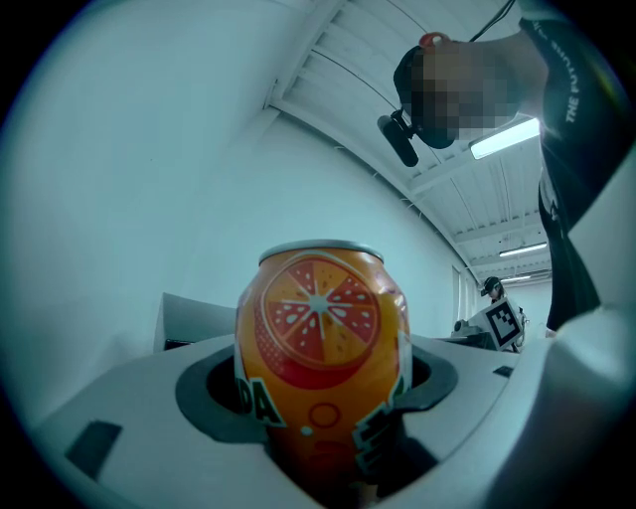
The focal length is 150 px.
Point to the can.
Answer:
(320, 349)

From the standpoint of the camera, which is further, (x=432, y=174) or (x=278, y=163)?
(x=432, y=174)

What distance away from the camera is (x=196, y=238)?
2.334 ft

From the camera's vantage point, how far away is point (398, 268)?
1.641m

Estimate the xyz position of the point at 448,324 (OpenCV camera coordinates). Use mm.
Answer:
(2506, 1351, 2231)

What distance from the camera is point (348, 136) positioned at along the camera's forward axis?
4.452 ft

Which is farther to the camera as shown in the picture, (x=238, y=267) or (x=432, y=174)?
(x=432, y=174)

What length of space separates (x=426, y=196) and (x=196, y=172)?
2623 millimetres

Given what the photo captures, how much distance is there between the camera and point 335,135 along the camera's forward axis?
132.9 cm

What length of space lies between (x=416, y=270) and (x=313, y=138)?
207.4cm

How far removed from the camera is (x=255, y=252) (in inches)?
35.65

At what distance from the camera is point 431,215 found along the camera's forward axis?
82.50 inches

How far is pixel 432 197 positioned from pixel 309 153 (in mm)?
1970

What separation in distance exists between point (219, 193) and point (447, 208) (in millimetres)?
3076

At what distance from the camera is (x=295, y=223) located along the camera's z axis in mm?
1091

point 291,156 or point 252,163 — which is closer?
point 252,163

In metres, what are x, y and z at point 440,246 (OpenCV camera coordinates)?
(2.362, -0.179, 2.466)

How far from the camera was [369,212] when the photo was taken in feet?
5.053
